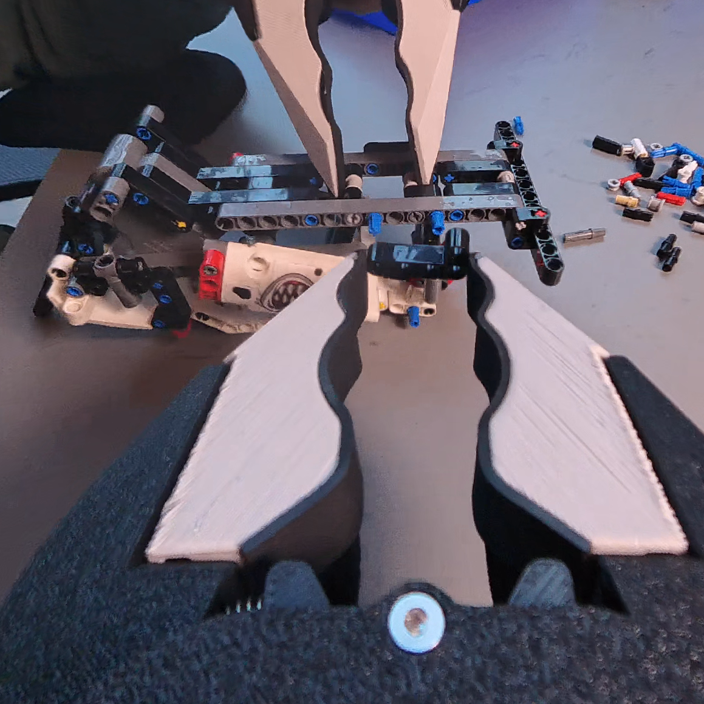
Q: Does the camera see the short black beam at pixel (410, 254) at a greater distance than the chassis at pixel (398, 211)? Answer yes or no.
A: No.
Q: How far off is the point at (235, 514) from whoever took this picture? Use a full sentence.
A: The photo places the point at (235, 514) at a depth of 7.2cm.
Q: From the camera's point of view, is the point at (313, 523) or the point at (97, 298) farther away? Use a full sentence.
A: In terms of distance to the camera, between the point at (97, 298) and the point at (313, 523) the larger belongs to the point at (97, 298).
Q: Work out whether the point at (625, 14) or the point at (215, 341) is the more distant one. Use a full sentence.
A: Between the point at (625, 14) and the point at (215, 341), the one lying at greater depth is the point at (625, 14).
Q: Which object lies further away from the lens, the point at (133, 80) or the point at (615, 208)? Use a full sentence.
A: In terms of distance to the camera, between the point at (133, 80) and the point at (615, 208) the larger belongs to the point at (133, 80).
